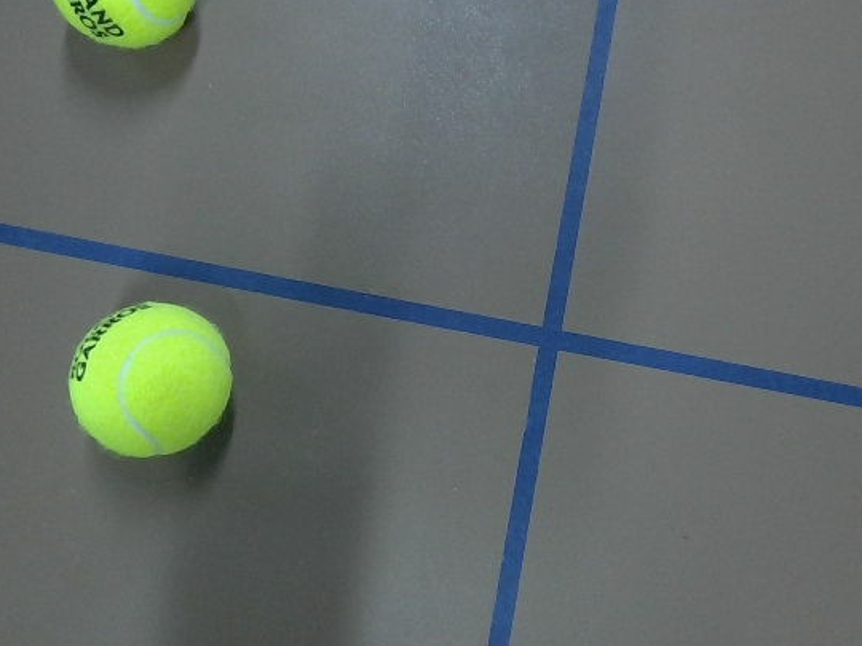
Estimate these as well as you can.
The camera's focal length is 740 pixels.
Tell me the width of the ball at pixel (150, 369) in the real world. Use cm.
=> Approximately 7 centimeters.
Can you tell how far the ball at pixel (150, 369) is from the camera? Use cm.
=> Approximately 30 centimeters.
